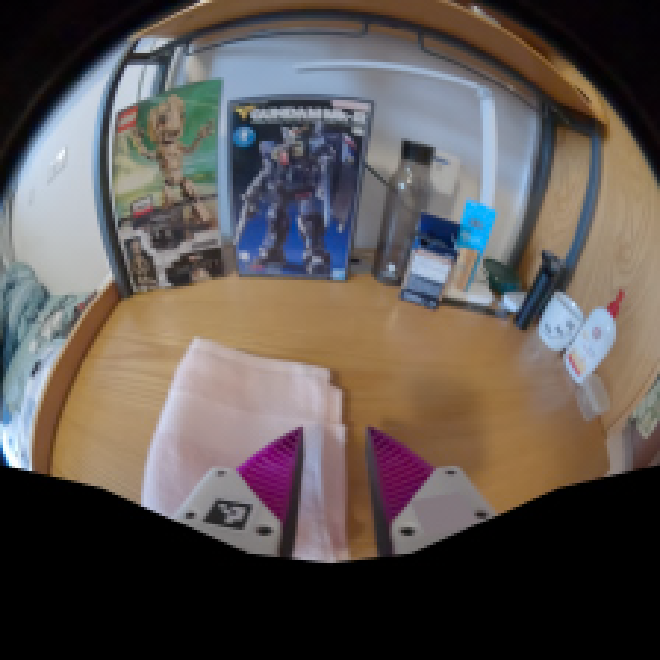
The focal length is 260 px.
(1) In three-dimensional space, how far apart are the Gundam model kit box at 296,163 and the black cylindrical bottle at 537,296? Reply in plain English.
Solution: That's roughly 0.463 m.
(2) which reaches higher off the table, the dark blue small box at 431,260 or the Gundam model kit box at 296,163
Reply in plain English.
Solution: The Gundam model kit box is taller.
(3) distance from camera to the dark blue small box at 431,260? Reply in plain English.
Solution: The camera is 0.361 m from the dark blue small box at 431,260.
